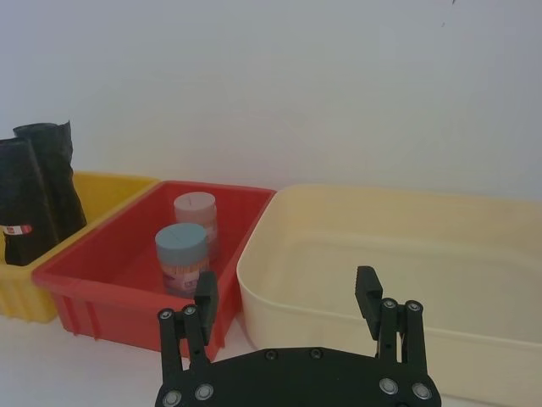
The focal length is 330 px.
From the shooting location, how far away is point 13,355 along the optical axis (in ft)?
1.045

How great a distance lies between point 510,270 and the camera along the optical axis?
0.405m

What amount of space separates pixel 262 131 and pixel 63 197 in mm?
295

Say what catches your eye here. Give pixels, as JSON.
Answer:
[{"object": "garbage bag", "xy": [19, 213]}]

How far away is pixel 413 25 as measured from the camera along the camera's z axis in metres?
0.369

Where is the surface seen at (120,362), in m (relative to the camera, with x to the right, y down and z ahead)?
(-0.137, 0.149, 0.310)

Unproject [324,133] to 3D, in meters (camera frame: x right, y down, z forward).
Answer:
(0.082, -0.099, 0.470)

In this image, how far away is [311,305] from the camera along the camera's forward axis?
367 millimetres

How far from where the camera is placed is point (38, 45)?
54.1 cm

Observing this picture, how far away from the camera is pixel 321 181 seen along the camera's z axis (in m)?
0.511

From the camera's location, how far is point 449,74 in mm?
385

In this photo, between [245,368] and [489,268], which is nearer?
[245,368]

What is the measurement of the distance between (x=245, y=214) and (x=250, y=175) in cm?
8.6

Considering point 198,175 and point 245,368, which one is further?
point 198,175

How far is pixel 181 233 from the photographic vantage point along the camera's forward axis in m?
0.352

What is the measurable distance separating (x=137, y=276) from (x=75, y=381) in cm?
13.3

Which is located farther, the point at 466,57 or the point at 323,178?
the point at 323,178

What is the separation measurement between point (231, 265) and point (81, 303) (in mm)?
139
